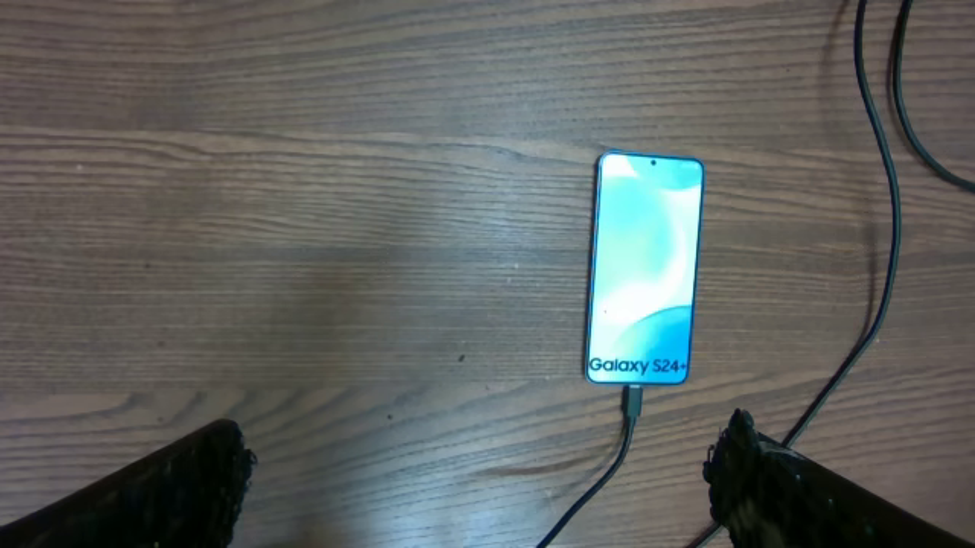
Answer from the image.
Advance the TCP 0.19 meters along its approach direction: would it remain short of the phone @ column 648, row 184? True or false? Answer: true
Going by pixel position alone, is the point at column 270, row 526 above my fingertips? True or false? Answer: false
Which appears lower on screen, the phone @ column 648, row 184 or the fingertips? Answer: the fingertips
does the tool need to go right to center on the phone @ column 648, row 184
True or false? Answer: true
